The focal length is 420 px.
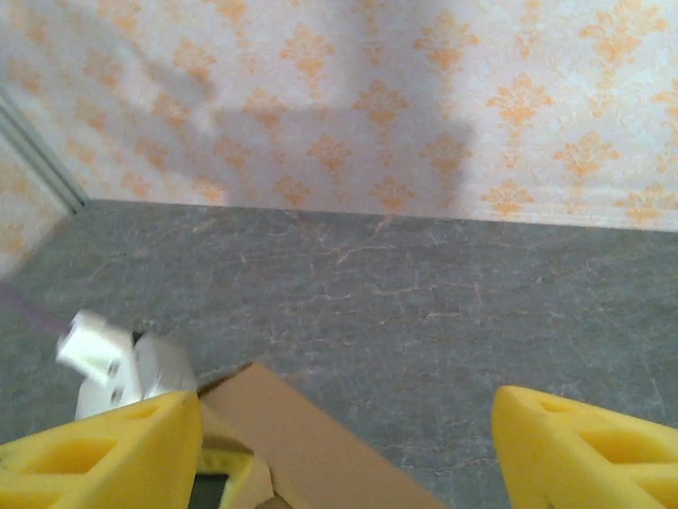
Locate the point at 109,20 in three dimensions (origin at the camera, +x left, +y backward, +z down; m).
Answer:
(0.267, -0.469, -0.263)

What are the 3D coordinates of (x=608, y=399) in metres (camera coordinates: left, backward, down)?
(-0.230, -0.356, 0.128)

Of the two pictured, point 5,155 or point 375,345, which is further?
point 5,155

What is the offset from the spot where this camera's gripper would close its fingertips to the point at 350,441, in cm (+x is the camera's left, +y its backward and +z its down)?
(-0.3, -11.2, 6.0)

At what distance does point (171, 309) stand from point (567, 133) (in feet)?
1.628

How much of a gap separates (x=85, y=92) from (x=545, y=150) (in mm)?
590

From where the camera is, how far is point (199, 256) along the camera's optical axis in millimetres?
580

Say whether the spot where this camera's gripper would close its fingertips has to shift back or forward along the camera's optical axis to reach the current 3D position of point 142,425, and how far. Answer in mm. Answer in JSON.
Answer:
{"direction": "back", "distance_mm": 20}

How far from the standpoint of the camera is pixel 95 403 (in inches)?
7.92

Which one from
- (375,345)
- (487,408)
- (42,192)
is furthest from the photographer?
(42,192)

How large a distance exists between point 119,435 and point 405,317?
1.300 feet

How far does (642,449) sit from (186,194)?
26.51 inches

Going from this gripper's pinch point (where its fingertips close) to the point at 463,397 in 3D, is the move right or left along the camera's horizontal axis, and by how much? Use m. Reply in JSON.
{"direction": "right", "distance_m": 0.110}

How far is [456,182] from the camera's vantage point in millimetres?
498

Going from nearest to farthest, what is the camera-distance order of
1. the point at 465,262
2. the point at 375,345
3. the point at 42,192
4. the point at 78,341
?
the point at 78,341 < the point at 375,345 < the point at 465,262 < the point at 42,192

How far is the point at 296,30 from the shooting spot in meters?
0.418

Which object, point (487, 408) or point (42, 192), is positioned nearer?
point (487, 408)

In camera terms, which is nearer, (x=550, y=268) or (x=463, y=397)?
(x=463, y=397)

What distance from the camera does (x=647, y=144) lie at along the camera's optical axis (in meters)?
0.403

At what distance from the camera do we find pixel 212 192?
25.07 inches

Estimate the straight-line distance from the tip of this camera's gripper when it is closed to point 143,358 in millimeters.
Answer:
151

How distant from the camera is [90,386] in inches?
8.38

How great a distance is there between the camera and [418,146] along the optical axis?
47.7 cm

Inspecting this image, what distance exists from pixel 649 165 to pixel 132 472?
0.508 meters

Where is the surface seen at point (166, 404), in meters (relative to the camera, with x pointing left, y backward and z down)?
(0.035, -0.082, 0.031)

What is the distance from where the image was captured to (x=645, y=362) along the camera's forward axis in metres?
0.371

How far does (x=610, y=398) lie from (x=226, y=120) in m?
0.513
